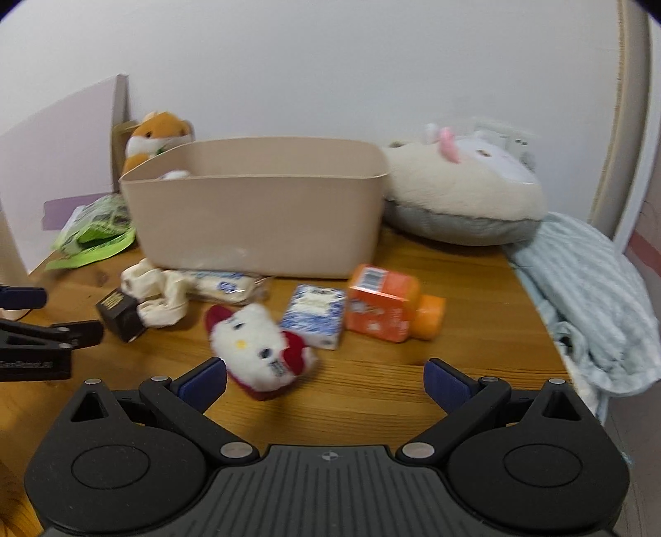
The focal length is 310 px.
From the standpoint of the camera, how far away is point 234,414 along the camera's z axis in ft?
0.644

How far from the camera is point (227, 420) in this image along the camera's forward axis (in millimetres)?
192

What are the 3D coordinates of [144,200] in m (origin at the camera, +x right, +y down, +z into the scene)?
(-0.187, -0.089, 0.259)

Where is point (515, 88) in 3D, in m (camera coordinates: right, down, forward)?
(0.374, -0.410, 0.444)

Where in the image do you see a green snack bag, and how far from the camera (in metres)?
[97,236], 0.363 metres

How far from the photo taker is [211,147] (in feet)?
1.327

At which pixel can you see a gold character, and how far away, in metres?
(113, 303), 0.232 metres

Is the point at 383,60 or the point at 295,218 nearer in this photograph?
the point at 295,218

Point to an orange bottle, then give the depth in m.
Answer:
(388, 308), 0.235 m

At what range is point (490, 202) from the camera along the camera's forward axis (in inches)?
12.34

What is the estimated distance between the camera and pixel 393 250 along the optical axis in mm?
383

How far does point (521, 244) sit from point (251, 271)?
0.404 meters

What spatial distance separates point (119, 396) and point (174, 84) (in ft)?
2.290

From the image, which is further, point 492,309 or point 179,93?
point 179,93

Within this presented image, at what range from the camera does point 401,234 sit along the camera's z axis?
1.389ft

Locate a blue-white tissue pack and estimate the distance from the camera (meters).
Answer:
(316, 316), 0.254 meters

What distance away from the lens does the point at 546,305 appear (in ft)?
1.222

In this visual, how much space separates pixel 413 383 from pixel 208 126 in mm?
633

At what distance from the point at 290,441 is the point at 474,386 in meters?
0.135

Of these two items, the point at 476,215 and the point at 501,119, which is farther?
the point at 501,119

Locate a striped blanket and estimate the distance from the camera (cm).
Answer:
(587, 289), 32.7 cm

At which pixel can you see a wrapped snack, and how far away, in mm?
(225,285), 280 mm

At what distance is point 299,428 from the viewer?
0.629 feet
